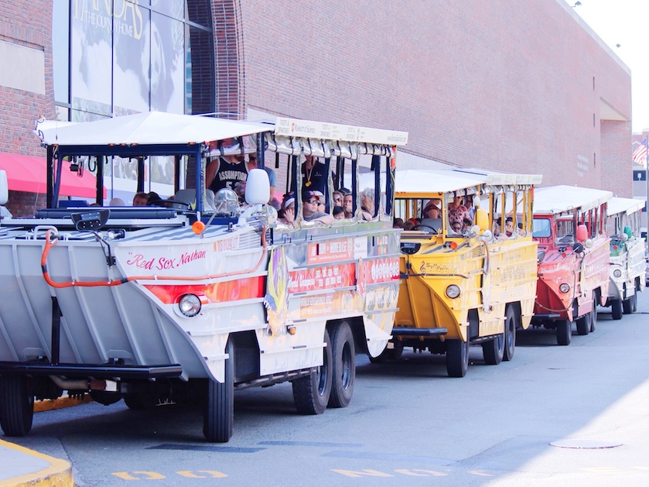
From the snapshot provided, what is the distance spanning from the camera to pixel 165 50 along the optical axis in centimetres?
2405

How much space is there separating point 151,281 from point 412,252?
22.8 ft

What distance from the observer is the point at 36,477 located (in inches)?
307

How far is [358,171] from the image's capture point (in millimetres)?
13754

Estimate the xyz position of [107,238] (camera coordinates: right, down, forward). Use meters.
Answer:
(-1.83, -0.05, 9.37)

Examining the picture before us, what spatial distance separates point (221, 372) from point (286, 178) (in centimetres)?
304

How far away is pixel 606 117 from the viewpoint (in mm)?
77848

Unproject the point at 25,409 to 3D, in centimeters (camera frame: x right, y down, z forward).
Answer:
(-289, 161, 1071)

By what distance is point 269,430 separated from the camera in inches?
447

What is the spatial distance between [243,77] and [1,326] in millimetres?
15613

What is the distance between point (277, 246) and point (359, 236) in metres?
2.46

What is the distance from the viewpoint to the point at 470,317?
16.7 meters

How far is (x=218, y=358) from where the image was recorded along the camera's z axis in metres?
9.84

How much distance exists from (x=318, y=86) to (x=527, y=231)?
34.9ft

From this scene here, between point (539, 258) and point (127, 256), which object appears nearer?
point (127, 256)

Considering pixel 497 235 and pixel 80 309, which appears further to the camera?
pixel 497 235

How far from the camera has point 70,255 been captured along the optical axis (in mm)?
9389

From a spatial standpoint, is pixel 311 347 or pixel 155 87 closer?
pixel 311 347

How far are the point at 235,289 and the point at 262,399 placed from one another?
13.4ft

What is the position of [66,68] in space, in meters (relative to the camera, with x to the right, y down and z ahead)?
(-4.76, -3.22, 20.38)

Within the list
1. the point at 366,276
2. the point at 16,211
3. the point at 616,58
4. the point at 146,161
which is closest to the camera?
the point at 146,161

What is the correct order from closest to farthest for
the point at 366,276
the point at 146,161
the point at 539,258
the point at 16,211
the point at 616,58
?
the point at 146,161 → the point at 366,276 → the point at 16,211 → the point at 539,258 → the point at 616,58

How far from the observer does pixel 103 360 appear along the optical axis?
987 centimetres
